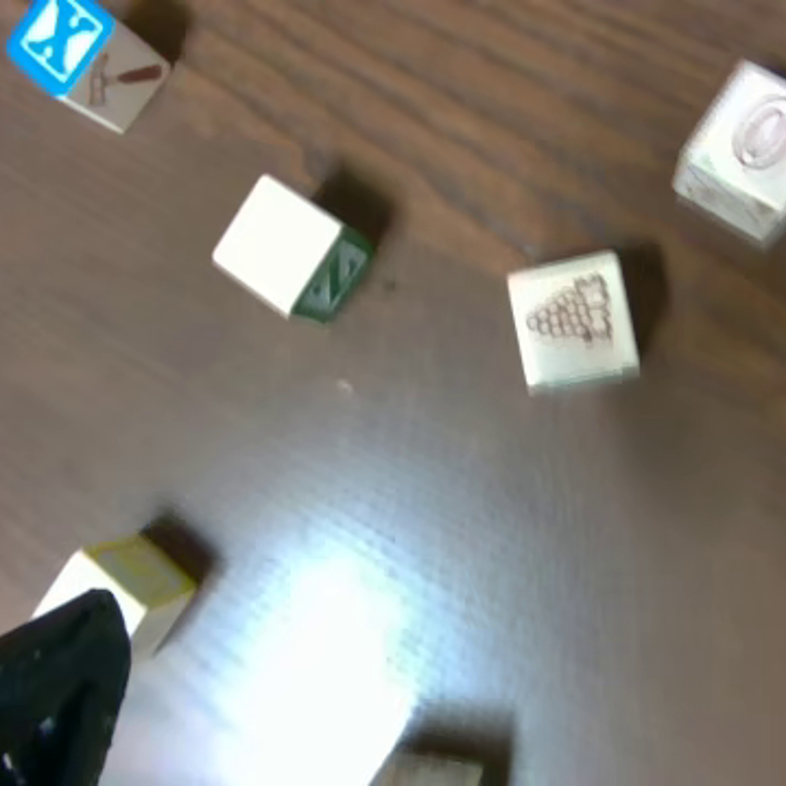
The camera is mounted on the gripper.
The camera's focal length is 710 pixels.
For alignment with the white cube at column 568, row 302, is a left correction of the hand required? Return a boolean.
False
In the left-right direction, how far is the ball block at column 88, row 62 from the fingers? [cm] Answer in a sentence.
Lining my fingers up with the ball block at column 88, row 62 takes a sideways move of 11.7 cm to the left.
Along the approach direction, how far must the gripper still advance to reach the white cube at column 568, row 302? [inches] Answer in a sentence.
Depth-wise, along the approach, the white cube at column 568, row 302 lies in front of the fingers by 4.2 in.
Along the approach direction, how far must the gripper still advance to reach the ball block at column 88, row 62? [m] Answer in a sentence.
Along where the gripper points, the separation between its tips and the ball block at column 88, row 62 is 0.170 m.
